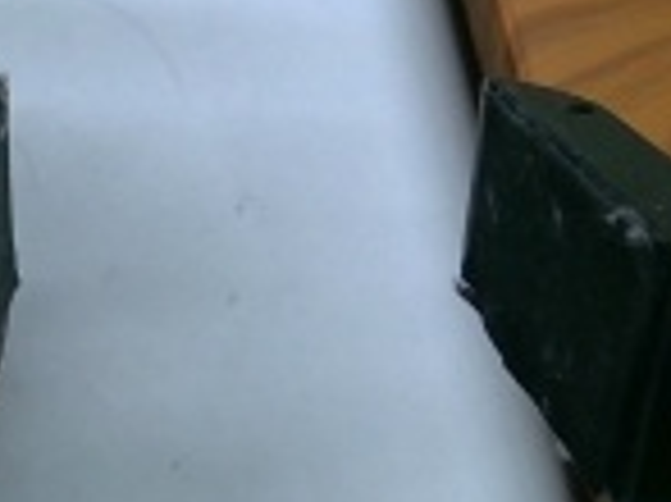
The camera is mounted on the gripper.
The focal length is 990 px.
> Work out which of the spot at (632, 70) and the spot at (89, 481) is closer to the camera. Answer in a sentence.
The closer one is the spot at (89, 481).
> Work out which of the spot at (522, 467) and the spot at (317, 499) is closer to the camera. Answer in a sentence.
The closer one is the spot at (317, 499).
> Work out which of the spot at (527, 381) and the spot at (294, 262) is closer to the camera. Answer in a sentence.
The closer one is the spot at (527, 381).
> What's the camera's distance to the spot at (171, 148), in cm? Answer in a sentence.
It's about 13.2 cm away.
> If you measured straight from the spot at (522, 467) to the spot at (294, 262) with a ruler, what would you get, in cm? Tell me briefly.
Around 4.5 cm.
